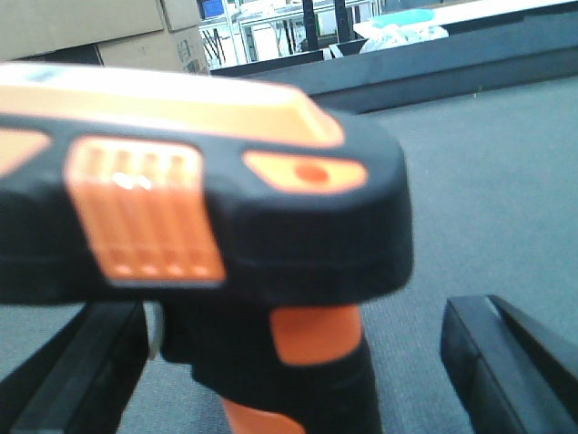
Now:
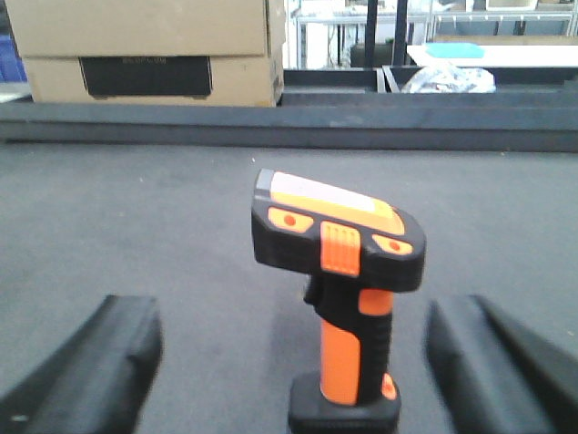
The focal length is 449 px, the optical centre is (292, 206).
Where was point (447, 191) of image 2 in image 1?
[416, 149]
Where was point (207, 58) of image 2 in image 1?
[95, 47]
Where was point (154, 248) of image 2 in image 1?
hidden
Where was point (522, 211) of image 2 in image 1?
[517, 153]
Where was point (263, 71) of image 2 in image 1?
[167, 51]
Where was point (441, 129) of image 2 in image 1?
[397, 80]
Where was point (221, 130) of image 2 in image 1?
hidden
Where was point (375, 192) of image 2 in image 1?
hidden
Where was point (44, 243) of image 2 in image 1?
out of view
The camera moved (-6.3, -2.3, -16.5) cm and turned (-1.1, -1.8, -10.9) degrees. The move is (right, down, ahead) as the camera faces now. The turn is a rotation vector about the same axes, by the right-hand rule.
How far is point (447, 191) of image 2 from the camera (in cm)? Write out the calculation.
Same point in image 1: (416, 149)
Lens distortion: small
Corrected for the turn = (416, 149) rotated by (1.1, 1.8, 10.9) degrees = (441, 166)
Disparity in y = 166 - 191 = -25 px
Pixels from centre = 166 - 206 = -40 px
Depth = (focal length * move down - pixels from centre * move ahead) / disparity = (449 * (-2.3) - (-40) * (-16.5)) / (-25) = (-1032.7 - 660) / (-25) = -1692.7 / (-25) = 67.7 cm
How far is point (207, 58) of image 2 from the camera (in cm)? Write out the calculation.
Same point in image 1: (95, 47)
Lens distortion: small
Corrected for the turn = (95, 47) rotated by (1.1, 1.8, 10.9) degrees = (144, 6)
Disparity in x = 144 - 207 = -63 px
Pixels from centre = 144 - 292 = -148 px
Depth = (focal length * move right - pixels from centre * move ahead) / disparity = (449 * (-6.3) - (-148) * (-16.5)) / (-63) = (-2828.7 - 2442) / (-63) = -5270.7 / (-63) = 83.7 cm
